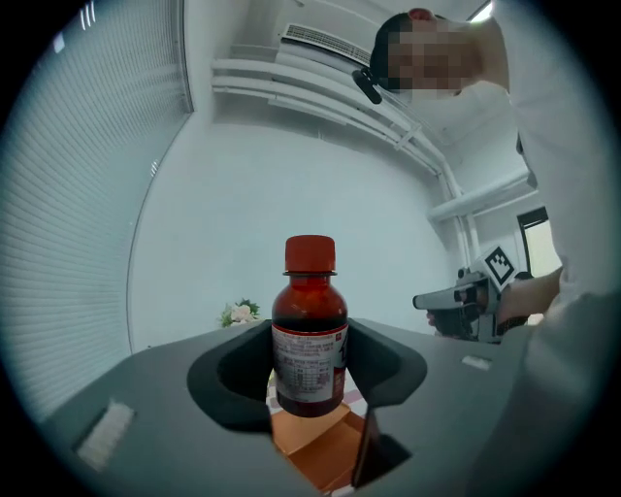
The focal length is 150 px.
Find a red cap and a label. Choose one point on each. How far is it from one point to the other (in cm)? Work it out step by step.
Red cap: at (309, 253), depth ≈ 9.6 cm
Label: at (307, 360), depth ≈ 7.9 cm
Difference across the image ≈ 6.8 cm
Depth difference = 9.6 - 7.9 = 1.7 cm
Distance = √(difference across the image² + depth difference²) = √(6.8² + 1.7²) = 7.0 cm
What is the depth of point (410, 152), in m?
1.47
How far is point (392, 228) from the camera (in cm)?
139.0
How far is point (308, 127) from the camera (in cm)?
131.1
